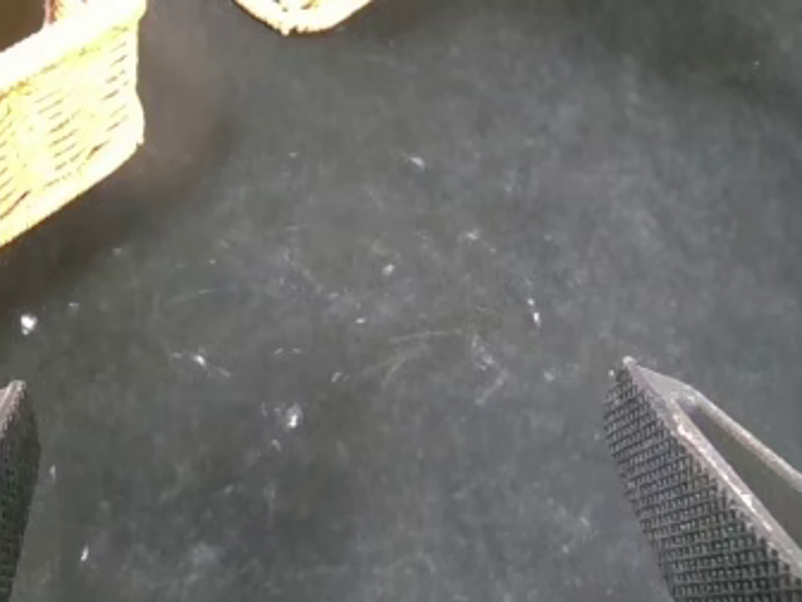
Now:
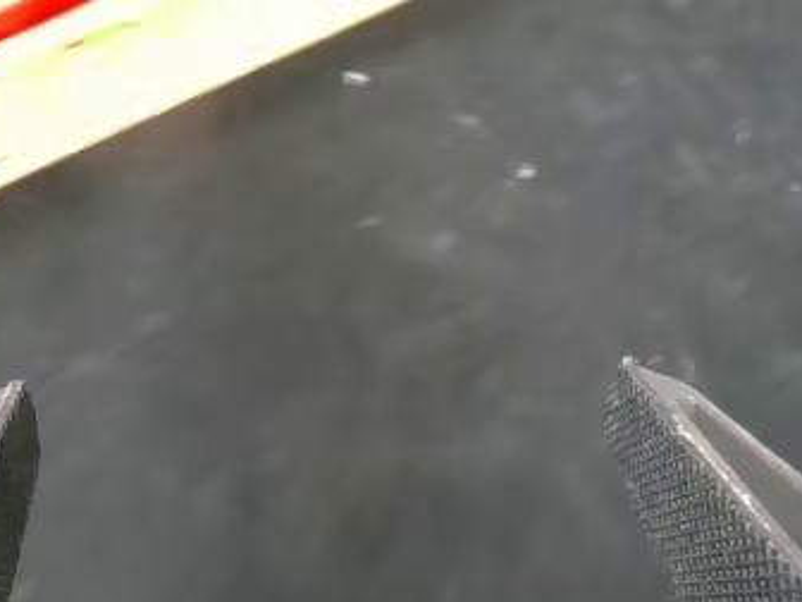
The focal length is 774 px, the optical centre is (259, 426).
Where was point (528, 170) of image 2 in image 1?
[290, 416]
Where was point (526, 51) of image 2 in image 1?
[246, 245]
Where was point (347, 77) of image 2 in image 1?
[5, 325]
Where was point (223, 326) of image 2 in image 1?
out of view
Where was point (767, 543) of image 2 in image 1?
on the gripper
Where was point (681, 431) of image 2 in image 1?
on the gripper
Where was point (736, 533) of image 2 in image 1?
on the gripper
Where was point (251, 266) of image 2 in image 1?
out of view
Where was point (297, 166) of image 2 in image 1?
out of view
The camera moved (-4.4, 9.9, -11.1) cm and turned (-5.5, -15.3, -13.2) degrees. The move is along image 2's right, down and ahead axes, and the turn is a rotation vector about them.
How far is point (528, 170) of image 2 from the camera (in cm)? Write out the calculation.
In image 1: (290, 416)
Lens distortion: small
Without the rotation = (290, 416) rotated by (5.5, 15.3, 13.2) degrees = (514, 372)
Disparity in y = 372 − 170 = 202 px
Pixels from centre = 372 − 426 = -54 px
Depth = (focal length × move down − pixels from centre × move ahead) ÷ disparity = (774 × 9.9 − (-54) × (-11.1)) ÷ 202 = (7662.6 − 599.4) ÷ 202 = 7063.2 ÷ 202 = 35.0 cm
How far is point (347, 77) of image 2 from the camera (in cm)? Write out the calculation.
In image 1: (5, 325)
Lens distortion: small
Without the rotation = (5, 325) rotated by (5.5, 15.3, 13.2) degrees = (253, 224)
Disparity in y = 224 − 77 = 147 px
Pixels from centre = 224 − 426 = -202 px
Depth = (focal length × move down − pixels from centre × move ahead) ÷ disparity = (774 × 9.9 − (-202) × (-11.1)) ÷ 147 = (7662.6 − 2242.2) ÷ 147 = 5420.4 ÷ 147 = 36.9 cm
